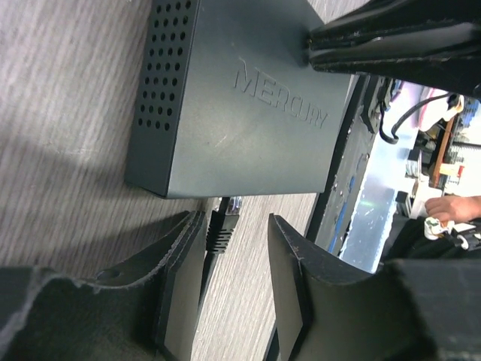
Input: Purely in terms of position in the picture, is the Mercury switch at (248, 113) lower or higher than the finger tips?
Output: higher
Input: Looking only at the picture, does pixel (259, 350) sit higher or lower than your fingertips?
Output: lower
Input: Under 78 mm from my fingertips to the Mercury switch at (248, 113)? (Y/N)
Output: Y
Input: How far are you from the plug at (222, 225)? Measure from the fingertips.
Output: 7 mm
